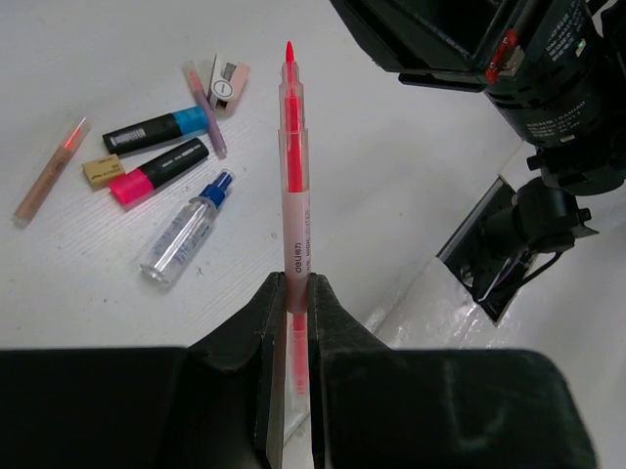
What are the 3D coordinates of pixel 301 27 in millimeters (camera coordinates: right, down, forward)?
(-19, -293, 524)

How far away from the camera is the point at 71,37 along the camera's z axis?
1.300 feet

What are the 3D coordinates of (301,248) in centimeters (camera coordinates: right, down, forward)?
(-0.5, 0.3, 13.2)

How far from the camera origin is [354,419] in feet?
0.099

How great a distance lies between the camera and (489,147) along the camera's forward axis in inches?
24.07

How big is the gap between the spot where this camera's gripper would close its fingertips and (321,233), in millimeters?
301

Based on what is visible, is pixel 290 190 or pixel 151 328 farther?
pixel 151 328

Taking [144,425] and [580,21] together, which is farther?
[580,21]

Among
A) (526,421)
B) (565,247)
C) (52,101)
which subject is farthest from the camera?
(565,247)

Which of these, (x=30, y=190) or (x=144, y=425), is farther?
(x=30, y=190)

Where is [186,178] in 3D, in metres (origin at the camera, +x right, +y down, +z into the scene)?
(-0.137, -0.065, 0.404)

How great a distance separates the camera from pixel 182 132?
0.404m

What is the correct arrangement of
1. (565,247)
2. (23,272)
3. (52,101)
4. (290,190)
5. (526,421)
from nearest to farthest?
1. (526,421)
2. (290,190)
3. (23,272)
4. (52,101)
5. (565,247)

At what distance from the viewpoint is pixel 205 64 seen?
1.475 feet

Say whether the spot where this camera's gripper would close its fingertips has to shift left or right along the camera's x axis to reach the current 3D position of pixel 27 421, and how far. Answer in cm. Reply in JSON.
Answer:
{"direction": "left", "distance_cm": 1.7}

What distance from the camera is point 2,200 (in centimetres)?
33.3

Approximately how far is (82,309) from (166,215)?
114 millimetres

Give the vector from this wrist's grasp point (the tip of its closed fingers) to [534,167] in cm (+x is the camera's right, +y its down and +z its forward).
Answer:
(16.0, -6.7, 11.8)

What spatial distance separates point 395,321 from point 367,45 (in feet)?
1.132

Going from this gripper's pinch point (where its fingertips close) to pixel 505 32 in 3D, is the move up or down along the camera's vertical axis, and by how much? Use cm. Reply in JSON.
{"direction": "up", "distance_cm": 9.4}

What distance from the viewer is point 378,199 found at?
0.495 metres

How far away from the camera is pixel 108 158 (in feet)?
1.202

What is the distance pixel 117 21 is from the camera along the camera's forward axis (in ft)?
1.383

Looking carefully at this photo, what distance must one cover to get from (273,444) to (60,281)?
13.17 inches

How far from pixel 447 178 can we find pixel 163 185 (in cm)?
38.5

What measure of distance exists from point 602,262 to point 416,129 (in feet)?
1.314

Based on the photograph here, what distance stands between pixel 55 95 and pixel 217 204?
19.2cm
